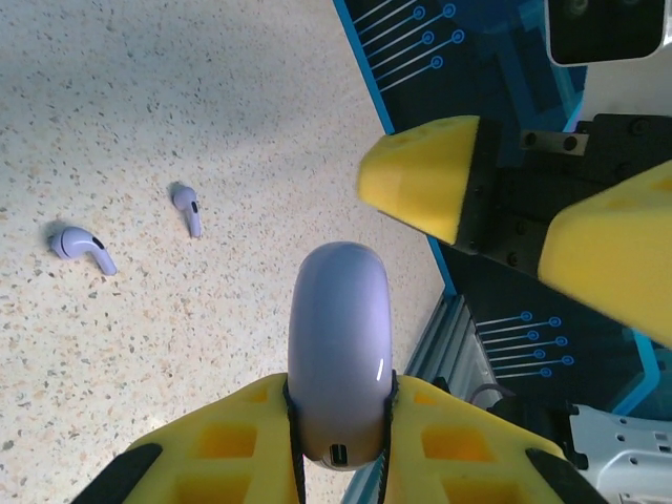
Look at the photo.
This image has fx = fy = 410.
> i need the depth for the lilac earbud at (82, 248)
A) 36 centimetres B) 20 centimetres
B) 20 centimetres
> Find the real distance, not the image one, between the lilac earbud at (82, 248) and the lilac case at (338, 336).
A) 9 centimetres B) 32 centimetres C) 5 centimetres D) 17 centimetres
D) 17 centimetres
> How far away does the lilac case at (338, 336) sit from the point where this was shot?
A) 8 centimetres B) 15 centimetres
A) 8 centimetres
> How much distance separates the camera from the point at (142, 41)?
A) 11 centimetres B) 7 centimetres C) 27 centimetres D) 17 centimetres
C) 27 centimetres
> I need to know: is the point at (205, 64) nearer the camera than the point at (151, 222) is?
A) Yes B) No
B) No
